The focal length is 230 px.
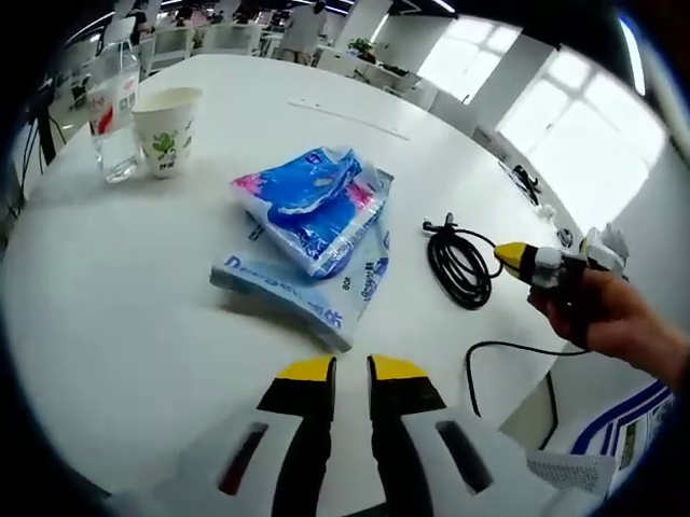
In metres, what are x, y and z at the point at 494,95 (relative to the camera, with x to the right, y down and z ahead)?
(1.906, -2.162, 2.023)

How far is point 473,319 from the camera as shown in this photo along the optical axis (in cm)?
23.3

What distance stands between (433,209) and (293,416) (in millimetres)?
331

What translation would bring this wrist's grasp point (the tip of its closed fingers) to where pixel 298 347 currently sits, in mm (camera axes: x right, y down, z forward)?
(-35, 13, 23)

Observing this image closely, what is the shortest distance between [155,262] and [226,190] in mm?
100

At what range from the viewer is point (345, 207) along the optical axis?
0.711 ft

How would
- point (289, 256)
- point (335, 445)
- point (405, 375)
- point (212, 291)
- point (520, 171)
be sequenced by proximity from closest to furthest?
point (405, 375), point (335, 445), point (212, 291), point (289, 256), point (520, 171)

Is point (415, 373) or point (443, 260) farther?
point (443, 260)

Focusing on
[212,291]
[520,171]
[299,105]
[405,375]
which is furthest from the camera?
[520,171]

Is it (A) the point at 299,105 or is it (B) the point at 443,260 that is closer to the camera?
(B) the point at 443,260

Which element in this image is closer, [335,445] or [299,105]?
[335,445]

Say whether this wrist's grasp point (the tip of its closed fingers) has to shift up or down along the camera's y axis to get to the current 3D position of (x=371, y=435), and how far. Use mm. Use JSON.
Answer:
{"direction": "down", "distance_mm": 78}

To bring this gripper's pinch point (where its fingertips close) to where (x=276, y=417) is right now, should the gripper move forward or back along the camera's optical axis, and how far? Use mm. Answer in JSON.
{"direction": "back", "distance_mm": 66}

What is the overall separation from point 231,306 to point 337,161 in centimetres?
17.6

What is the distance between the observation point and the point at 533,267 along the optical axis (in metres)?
0.191

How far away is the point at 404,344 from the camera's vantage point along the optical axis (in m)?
0.182

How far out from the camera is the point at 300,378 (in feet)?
0.277

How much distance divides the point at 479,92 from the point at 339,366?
3.688m

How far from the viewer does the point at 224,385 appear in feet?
0.366

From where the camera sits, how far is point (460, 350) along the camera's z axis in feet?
0.660

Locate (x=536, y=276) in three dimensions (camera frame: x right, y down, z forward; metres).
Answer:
(0.200, 0.021, 0.187)

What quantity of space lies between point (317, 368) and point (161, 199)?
0.206 metres

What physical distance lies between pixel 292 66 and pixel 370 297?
2.903 ft

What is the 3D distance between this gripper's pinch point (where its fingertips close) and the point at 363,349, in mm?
48

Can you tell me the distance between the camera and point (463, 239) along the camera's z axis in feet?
0.958

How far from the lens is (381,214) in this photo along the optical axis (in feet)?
0.822

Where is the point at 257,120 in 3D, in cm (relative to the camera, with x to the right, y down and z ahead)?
(-14.8, -21.3, 28.8)
